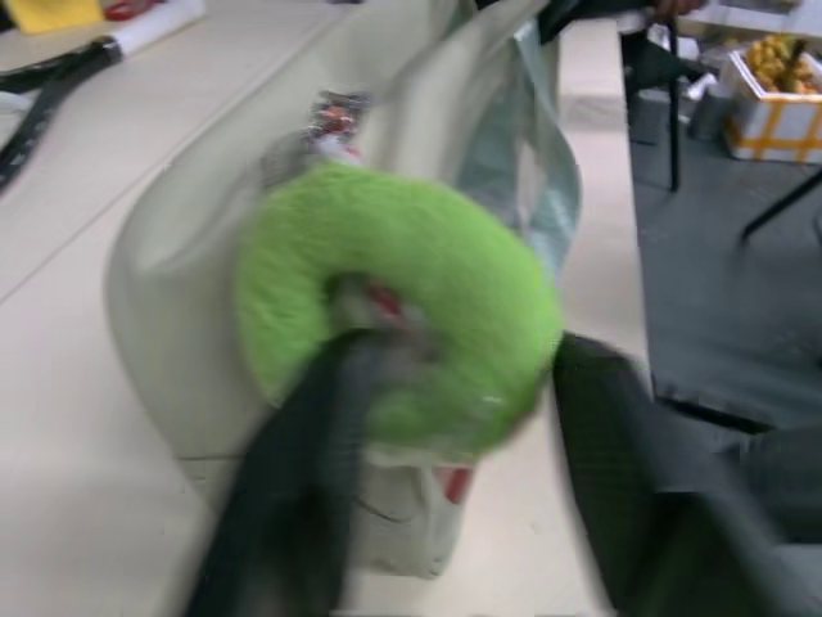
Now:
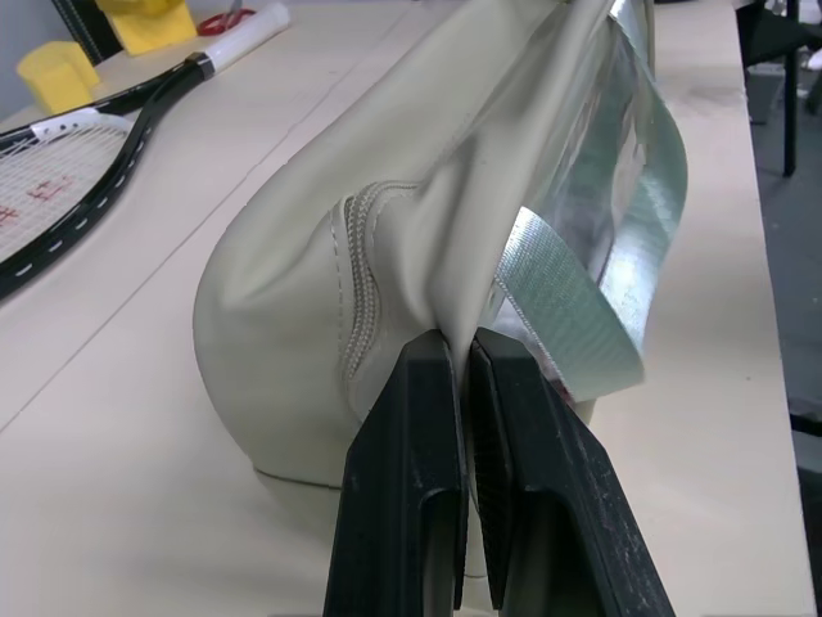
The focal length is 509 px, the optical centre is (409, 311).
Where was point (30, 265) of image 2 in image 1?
out of view
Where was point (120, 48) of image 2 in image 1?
[13, 25]
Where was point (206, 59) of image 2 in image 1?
[113, 43]
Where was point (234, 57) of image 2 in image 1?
[145, 43]
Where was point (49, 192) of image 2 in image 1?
out of view
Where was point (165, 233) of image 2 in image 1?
[69, 212]
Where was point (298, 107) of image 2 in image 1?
[213, 96]
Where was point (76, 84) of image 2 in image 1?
out of view
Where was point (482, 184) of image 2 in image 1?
[369, 127]
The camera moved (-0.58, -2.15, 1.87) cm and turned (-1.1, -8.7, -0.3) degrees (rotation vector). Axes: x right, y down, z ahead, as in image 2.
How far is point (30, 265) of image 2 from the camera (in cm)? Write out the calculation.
In image 1: out of view, so can't triangulate
Depth ≈ 34.7 cm
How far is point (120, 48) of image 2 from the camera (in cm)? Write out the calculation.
In image 1: (13, 25)
Lens distortion: small
Without the rotation = (13, 25) rotated by (1.1, 8.7, 0.3) degrees = (123, 39)
Parallax in y = 39 - 48 = -9 px, too small to triangulate
Depth ≈ 80.3 cm
